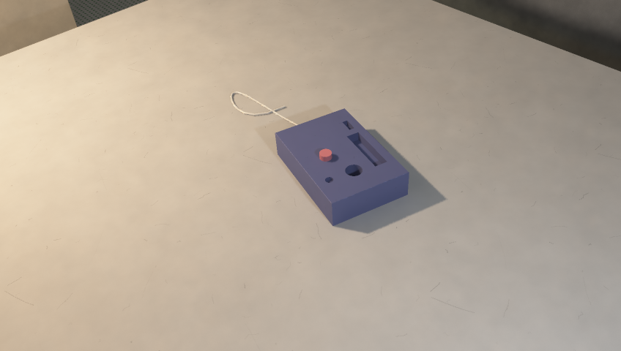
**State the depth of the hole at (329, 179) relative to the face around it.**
4 millimetres

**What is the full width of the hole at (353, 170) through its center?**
21 millimetres

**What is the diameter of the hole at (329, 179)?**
10 millimetres

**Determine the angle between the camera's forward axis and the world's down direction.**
48°

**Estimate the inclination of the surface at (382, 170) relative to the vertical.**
90°

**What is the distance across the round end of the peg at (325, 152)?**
15 millimetres

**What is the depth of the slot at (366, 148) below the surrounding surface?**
12 millimetres

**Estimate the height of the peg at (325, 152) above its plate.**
7 millimetres

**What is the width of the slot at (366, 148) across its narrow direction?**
17 millimetres

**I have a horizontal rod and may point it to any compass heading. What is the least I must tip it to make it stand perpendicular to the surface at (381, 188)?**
1°

